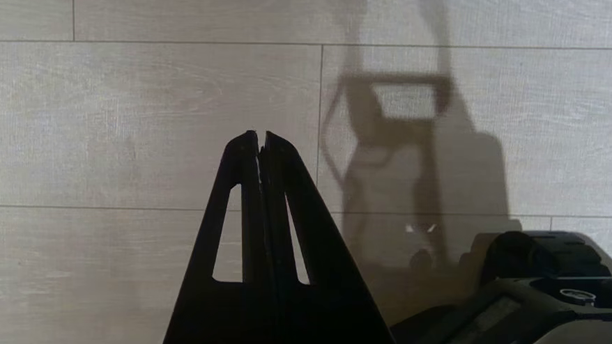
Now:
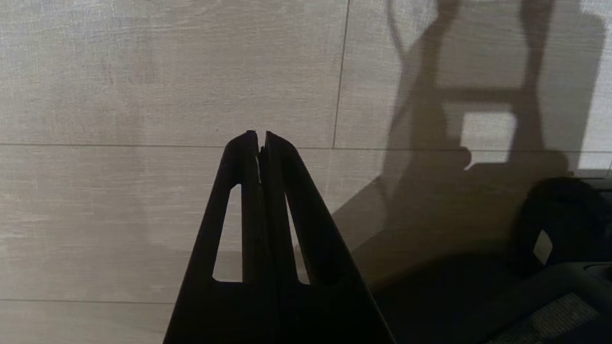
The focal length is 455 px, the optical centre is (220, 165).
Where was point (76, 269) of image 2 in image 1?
[89, 326]
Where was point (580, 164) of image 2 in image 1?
[524, 226]
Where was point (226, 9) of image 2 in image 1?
[226, 100]
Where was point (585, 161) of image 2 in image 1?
[528, 224]
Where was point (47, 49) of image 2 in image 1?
[85, 128]
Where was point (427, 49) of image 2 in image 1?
[384, 131]
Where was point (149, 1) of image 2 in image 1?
[168, 93]
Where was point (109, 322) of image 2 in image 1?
out of view
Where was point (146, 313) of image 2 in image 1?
out of view
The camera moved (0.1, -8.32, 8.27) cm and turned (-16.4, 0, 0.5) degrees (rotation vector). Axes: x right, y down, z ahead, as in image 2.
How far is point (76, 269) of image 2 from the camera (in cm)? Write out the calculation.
In image 1: (89, 326)
Lens distortion: small
With the camera's turn undone = (89, 326) rotated by (16.4, 0, -0.5) degrees = (97, 191)
Parallax in y = 191 - 269 = -78 px
Pixels from centre = 191 - 165 = 26 px
Depth = (focal length * move down - pixels from centre * move ahead) / parallax = (455 * (-8.32) - 26 * 8.27) / (-78) = (-3785.6 - 215.02) / (-78) = -4000.62 / (-78) = 51.3 cm
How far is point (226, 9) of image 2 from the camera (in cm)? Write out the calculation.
In image 1: (226, 100)
Lens distortion: small
With the camera's turn undone = (226, 100) rotated by (16.4, 0, -0.5) degrees = (225, -43)
Parallax in y = -43 - 9 = -52 px
Pixels from centre = -43 - 165 = -208 px
Depth = (focal length * move down - pixels from centre * move ahead) / parallax = (455 * (-8.32) - (-208) * 8.27) / (-52) = (-3785.6 - (-1720.16)) / (-52) = -2065.44 / (-52) = 39.7 cm
